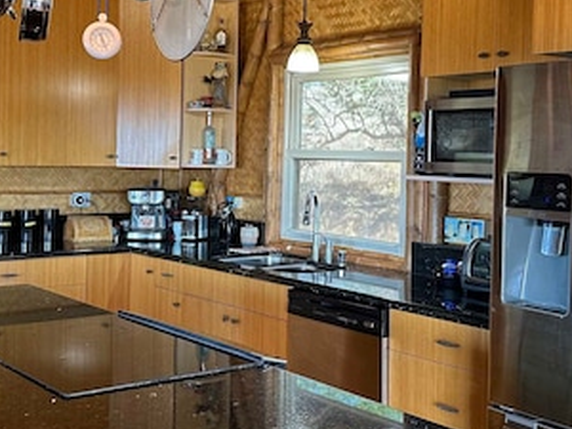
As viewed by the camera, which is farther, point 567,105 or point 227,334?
point 227,334

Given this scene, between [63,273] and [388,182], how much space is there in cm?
193

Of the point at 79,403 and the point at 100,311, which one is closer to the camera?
the point at 79,403

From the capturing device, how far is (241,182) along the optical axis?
5.58 meters

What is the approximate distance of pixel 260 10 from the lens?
529cm

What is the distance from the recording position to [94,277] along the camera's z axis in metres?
5.03

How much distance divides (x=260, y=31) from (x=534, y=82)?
2789 millimetres

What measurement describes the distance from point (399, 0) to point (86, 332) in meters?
2.63

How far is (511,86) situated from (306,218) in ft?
7.75

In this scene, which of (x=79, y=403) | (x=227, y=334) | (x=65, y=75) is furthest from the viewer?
(x=65, y=75)

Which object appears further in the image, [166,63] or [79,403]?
[166,63]

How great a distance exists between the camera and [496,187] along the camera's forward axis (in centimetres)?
295

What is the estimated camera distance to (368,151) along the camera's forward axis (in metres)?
4.77

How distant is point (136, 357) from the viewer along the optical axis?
229cm

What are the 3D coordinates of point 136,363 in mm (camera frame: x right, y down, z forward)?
(-390, 384, 2227)

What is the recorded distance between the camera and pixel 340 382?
366 centimetres

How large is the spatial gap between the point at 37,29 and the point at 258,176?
325 cm

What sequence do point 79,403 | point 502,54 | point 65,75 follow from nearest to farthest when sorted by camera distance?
point 79,403
point 502,54
point 65,75

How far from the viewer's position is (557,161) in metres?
2.72

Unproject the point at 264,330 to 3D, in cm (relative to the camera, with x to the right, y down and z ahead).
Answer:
(-11, 56, 415)

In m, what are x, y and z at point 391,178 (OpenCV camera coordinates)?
(0.57, -0.20, 4.64)

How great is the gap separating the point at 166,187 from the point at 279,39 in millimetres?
1416

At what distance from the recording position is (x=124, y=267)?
5.15 metres
